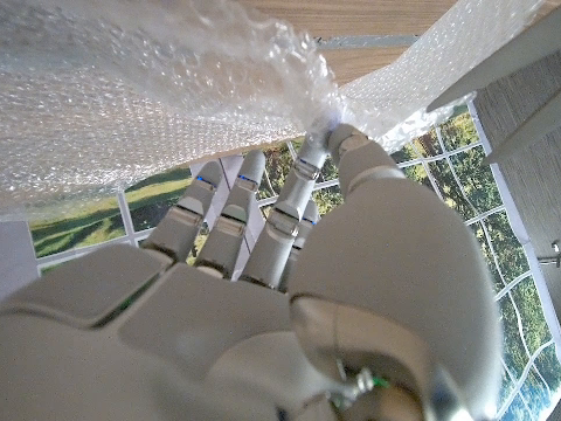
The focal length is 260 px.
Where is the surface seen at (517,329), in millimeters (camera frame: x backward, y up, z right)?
(-676, -304, 657)

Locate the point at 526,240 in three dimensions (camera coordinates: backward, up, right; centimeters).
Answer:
(-77.0, -8.7, 77.1)

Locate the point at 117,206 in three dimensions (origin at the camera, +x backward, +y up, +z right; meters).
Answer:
(-0.429, 0.005, -0.259)

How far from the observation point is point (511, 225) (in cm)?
76.1

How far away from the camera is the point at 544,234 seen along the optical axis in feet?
4.867

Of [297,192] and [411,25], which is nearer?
[297,192]

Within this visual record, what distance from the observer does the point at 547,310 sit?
0.738 m

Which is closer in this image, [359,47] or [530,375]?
[359,47]

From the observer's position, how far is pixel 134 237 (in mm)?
428

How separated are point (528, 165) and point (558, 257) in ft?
1.794

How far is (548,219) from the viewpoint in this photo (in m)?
1.448

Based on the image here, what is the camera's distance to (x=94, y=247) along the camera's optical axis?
1.328 feet

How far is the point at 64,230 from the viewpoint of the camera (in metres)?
0.396

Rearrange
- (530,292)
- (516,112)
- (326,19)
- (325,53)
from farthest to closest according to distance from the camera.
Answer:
(516,112)
(530,292)
(325,53)
(326,19)

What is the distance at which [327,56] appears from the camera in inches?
12.76

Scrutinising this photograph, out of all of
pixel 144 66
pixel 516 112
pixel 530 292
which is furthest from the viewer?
pixel 516 112

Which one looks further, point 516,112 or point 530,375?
point 516,112

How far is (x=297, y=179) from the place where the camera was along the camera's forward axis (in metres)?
0.135

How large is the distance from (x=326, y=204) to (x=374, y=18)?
325 millimetres

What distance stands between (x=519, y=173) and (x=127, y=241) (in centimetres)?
202.6

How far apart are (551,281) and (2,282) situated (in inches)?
93.93

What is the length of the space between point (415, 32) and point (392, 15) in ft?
0.255

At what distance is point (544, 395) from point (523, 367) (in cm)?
9.3
